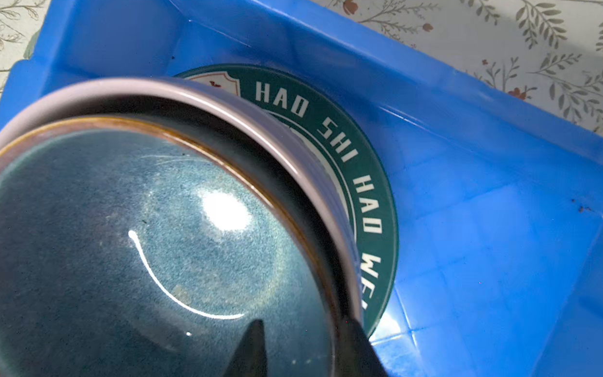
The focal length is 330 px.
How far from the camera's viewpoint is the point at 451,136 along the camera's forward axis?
220 mm

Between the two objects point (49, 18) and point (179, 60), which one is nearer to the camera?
point (49, 18)

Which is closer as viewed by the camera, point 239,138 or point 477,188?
point 239,138

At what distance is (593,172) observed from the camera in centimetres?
15.4

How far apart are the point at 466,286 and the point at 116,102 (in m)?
0.246

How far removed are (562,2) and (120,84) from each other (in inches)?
11.25

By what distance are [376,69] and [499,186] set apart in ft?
0.475

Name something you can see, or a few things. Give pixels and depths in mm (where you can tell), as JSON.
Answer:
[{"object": "dark-blue bowl", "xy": [139, 262]}, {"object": "lilac bowl", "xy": [333, 201], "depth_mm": 107}, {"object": "green lettered plate", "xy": [381, 171], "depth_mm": 192}]

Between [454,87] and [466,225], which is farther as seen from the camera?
[466,225]

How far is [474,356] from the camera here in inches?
9.86

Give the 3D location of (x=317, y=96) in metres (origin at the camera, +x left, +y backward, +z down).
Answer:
(-0.009, -0.190, -0.052)

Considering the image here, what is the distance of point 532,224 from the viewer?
235mm

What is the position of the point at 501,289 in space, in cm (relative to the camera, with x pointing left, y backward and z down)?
(-14.5, -24.2, 6.7)

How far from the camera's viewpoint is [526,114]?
0.456 feet

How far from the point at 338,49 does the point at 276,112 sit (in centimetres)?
6.7

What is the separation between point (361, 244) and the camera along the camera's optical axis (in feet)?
0.685

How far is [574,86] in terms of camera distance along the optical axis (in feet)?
0.739

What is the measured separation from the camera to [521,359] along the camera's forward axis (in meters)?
0.248
